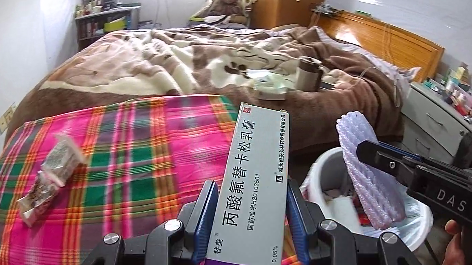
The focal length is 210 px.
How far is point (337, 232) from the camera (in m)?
0.071
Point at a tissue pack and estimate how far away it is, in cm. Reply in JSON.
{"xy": [271, 89], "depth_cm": 64.1}
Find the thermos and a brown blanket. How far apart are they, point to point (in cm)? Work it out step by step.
Thermos: pixel (307, 72), depth ~ 73.1 cm
Brown blanket: pixel (203, 65), depth ~ 78.1 cm
Gap across the image ~ 39.5 cm
Depth gap = 78.1 - 73.1 = 5.0 cm
Distance = sqrt(gap across the image**2 + depth gap**2) = sqrt(39.5**2 + 5.0**2) = 39.8 cm
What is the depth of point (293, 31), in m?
1.561
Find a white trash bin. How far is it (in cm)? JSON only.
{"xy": [418, 219], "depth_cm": 25.7}
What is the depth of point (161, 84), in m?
0.605
